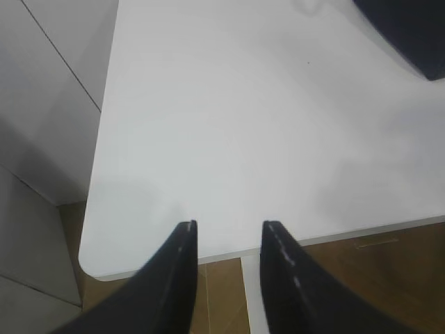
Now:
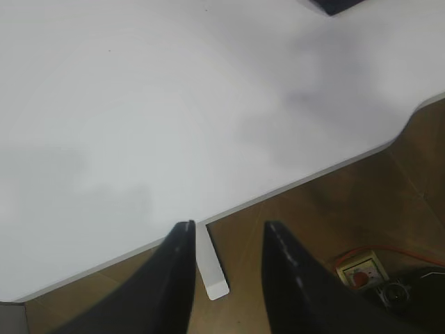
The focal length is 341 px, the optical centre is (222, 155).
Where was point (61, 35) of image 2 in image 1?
[178, 63]
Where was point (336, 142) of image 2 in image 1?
[421, 196]
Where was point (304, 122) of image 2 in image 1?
[389, 171]
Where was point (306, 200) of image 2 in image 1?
[376, 271]
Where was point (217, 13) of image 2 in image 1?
[317, 61]
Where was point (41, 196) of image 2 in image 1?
[133, 189]
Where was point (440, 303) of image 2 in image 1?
out of view
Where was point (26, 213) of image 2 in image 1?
[118, 201]
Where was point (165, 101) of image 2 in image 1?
[255, 129]
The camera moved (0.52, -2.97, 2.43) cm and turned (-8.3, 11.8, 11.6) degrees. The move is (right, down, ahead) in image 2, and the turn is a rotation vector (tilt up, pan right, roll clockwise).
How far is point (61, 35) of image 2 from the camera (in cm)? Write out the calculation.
Same point in image 1: (178, 63)
Lens distortion: small
With the camera's turn undone = (178, 63) rotated by (8.3, -11.8, -11.6) degrees = (74, 20)
Disparity in y = 20 - 35 = -15 px
Pixels from centre = 20 - 155 = -135 px
Depth = (focal length * move down - pixels from centre * move ahead) / disparity = (341 * (-2.97) - (-135) * 2.43) / (-15) = (-1012.77 - (-328.05)) / (-15) = -684.72 / (-15) = 45.6 cm
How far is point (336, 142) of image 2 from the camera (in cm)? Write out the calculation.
Same point in image 1: (421, 196)
Lens distortion: small
With the camera's turn undone = (421, 196) rotated by (8.3, -11.8, -11.6) degrees = (335, 115)
Disparity in y = 115 - 142 = -27 px
Pixels from centre = 115 - 155 = -40 px
Depth = (focal length * move down - pixels from centre * move ahead) / disparity = (341 * (-2.97) - (-40) * 2.43) / (-27) = (-1012.77 - (-97.2)) / (-27) = -915.57 / (-27) = 33.9 cm
